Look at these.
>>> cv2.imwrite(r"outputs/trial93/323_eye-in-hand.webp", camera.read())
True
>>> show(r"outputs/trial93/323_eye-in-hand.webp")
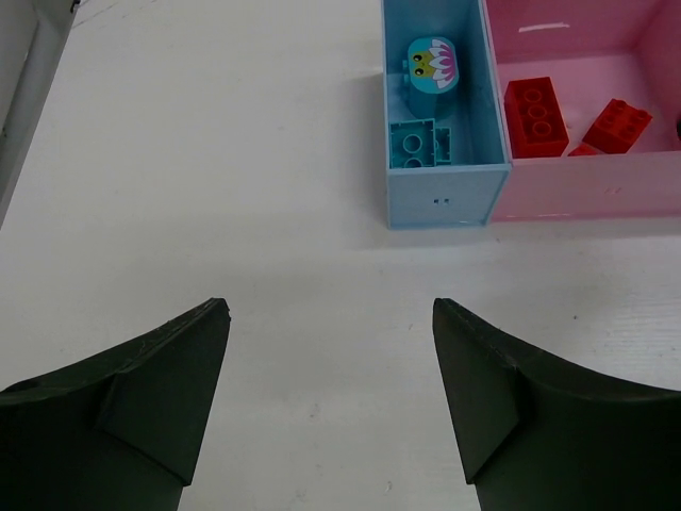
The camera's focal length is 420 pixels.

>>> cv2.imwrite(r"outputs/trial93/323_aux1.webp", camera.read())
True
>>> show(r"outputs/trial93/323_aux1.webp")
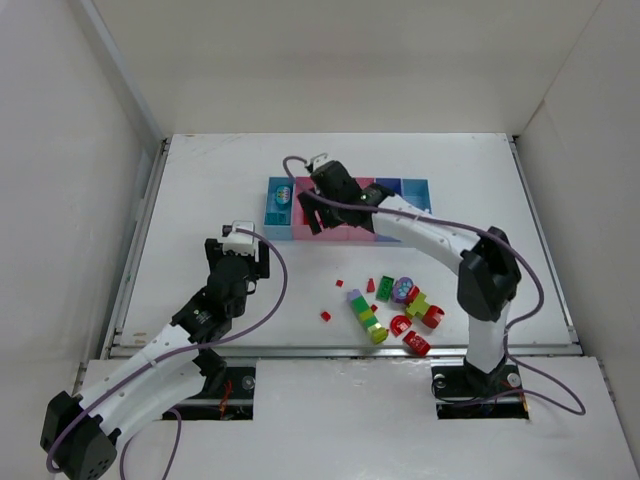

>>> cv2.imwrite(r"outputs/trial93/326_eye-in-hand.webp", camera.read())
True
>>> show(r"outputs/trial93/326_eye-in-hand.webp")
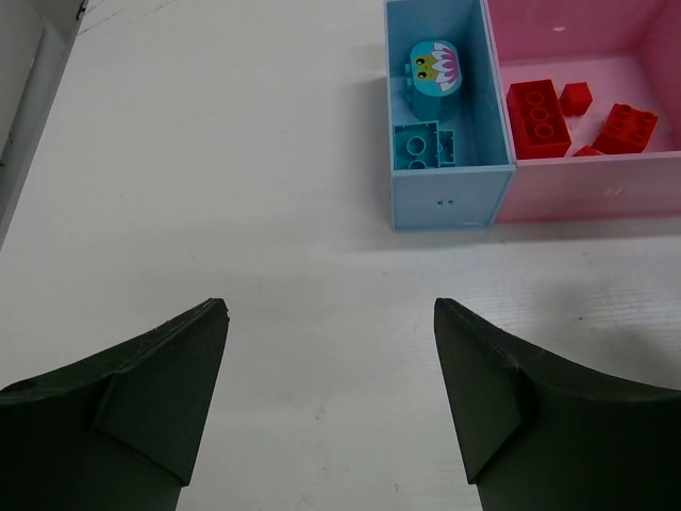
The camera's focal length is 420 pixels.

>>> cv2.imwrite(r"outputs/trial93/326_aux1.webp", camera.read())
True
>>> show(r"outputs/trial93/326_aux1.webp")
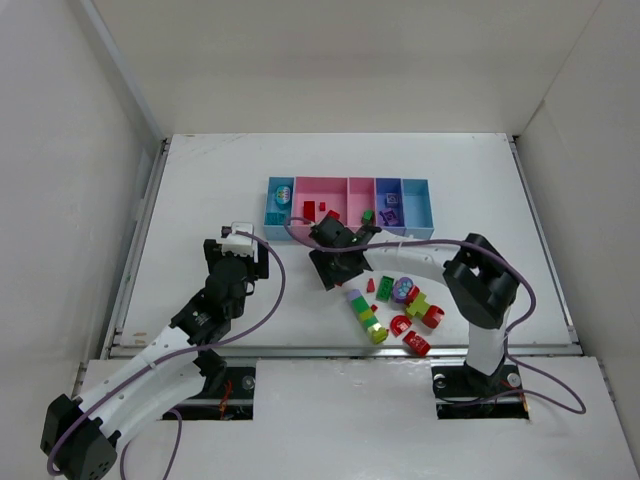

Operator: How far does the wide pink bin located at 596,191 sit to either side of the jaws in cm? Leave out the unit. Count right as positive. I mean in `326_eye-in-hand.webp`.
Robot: 17.3
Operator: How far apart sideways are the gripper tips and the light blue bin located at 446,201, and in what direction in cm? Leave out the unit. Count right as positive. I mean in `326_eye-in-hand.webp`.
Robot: 7.5
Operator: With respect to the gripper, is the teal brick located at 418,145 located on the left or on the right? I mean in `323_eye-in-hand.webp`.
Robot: right
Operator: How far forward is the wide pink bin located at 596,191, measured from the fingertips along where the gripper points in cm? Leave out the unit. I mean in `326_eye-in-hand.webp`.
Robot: 12.4
